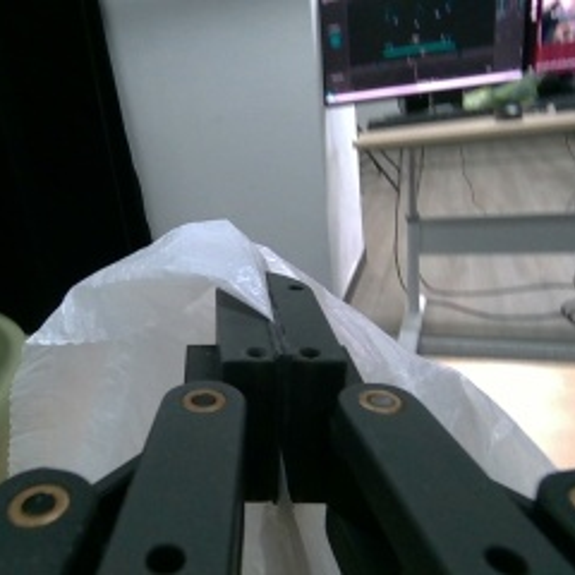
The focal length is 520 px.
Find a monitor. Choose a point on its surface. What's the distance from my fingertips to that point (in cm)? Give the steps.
Where the fingertips would meet: at (255, 317), depth ≈ 11.2 cm
Monitor: at (403, 46), depth ≈ 163.8 cm
Forward = object depth − fingertip depth = 163.8 − 11.2 = 152.6 cm
Right of the fingertips ≈ 59.0 cm
Down from the fingertips ≈ -76.5 cm
Distance = √(forward² + right² + down²) = √(152.6² + 59.0² + (-76.5)²) = 180.6 cm
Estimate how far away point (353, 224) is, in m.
2.315
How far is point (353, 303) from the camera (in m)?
2.167
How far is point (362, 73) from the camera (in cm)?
169.9
